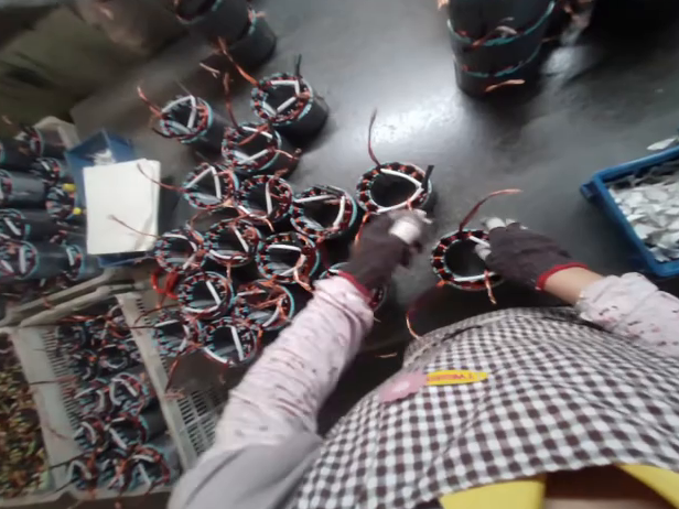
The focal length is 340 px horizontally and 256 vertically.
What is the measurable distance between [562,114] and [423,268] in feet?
1.23

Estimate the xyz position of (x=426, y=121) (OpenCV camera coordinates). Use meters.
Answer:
(0.150, -0.301, 0.580)

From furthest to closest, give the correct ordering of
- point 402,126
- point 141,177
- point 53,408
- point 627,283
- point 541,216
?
point 53,408 → point 141,177 → point 402,126 → point 541,216 → point 627,283

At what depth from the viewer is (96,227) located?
0.75 meters

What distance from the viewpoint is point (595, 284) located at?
0.35 metres

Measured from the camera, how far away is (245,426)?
0.30 metres

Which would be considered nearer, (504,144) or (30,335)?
(504,144)

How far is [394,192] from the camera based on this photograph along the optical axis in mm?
589

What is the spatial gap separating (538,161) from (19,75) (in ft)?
5.48

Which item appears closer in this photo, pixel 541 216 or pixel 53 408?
pixel 541 216

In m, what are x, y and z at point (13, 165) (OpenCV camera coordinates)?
(-0.808, -0.294, 0.886)

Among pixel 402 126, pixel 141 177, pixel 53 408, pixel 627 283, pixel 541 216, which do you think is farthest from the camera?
pixel 53 408

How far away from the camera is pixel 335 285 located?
1.286ft

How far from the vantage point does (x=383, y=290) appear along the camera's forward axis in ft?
1.72

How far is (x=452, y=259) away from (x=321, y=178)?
0.31 metres

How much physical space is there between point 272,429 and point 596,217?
1.781 ft

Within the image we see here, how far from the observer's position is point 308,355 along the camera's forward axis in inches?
14.35

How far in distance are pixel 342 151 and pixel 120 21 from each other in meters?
0.60

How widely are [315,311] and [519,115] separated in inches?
19.73

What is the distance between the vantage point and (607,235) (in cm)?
48.5

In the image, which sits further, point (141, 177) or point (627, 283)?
point (141, 177)

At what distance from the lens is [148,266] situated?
807 mm

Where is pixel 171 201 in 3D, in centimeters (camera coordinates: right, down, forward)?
(-39.1, -16.3, 82.2)
